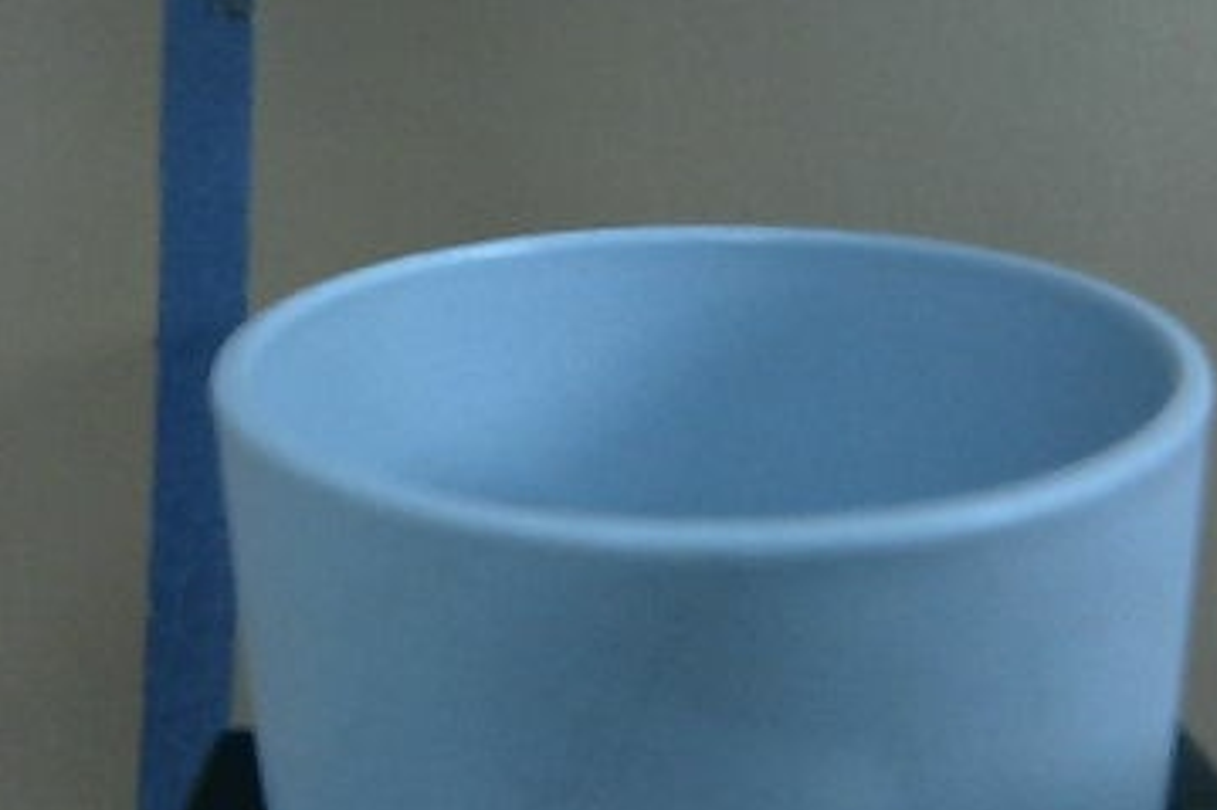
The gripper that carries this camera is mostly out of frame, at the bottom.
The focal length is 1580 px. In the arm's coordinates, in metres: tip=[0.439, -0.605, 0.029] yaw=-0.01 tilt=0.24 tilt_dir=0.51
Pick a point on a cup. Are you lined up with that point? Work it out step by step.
Cup: pixel (713, 588)
Spot straight below the gripper: (690, 785)
Gap right in the picture ≈ -0.009 m
Gap up in the picture ≈ 0.029 m
Picture right, in the arm's axes = (cos(yaw), sin(yaw)) = (cos(-0.01), sin(-0.01)) = (1.000, -0.010)
Picture up, in the arm's axes = (-sin(yaw), cos(yaw)) = (0.010, 1.000)
Move = gap right × picture right + gap up × picture up = -0.009 × (1.000, -0.010) + 0.029 × (0.010, 1.000) = (-0.009, 0.029) m
Goal = tip + move = (0.439, -0.605) + (-0.009, 0.029) = (0.430, -0.576) m
Distance to move = √((-0.009)² + 0.029²) = 0.030 m
Lined up (within 0.02 m)? 0.030 ≥ 0.02, so no
